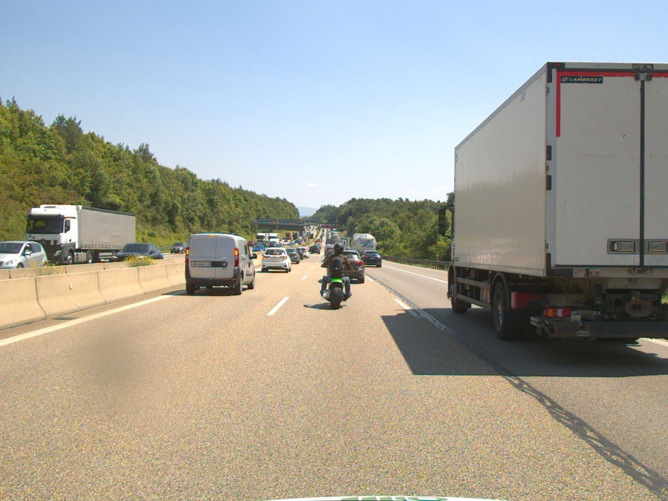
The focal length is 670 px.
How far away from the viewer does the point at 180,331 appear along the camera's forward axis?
12.5 m

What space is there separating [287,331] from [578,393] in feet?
20.8

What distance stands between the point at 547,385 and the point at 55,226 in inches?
1764

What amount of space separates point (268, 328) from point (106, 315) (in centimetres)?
434

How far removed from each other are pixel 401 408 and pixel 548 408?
4.80 feet

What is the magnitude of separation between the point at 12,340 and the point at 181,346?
2.88m

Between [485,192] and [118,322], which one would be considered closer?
[485,192]

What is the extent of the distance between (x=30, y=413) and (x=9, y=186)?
247 feet

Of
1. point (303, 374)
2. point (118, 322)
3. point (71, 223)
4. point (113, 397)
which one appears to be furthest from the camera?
point (71, 223)

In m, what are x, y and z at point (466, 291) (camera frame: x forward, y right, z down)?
(15.59, 3.08, 0.90)

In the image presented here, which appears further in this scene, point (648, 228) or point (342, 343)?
point (342, 343)

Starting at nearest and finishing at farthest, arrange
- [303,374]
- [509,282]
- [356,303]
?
[303,374] → [509,282] → [356,303]

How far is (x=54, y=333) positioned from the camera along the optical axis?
39.0 feet

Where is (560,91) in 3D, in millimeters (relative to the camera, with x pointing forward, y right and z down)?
(8424, 2864, -1921)

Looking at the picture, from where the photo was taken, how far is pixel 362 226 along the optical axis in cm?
7874

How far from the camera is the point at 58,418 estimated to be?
6145 mm

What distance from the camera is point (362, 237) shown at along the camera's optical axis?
258ft

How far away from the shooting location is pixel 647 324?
9028mm

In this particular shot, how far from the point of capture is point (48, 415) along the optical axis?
628cm

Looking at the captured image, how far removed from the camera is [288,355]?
978cm

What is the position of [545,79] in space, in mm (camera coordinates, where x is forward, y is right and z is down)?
(9111, 2889, -2221)

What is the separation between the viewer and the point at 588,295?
9519 millimetres

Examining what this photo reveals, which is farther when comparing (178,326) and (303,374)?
(178,326)
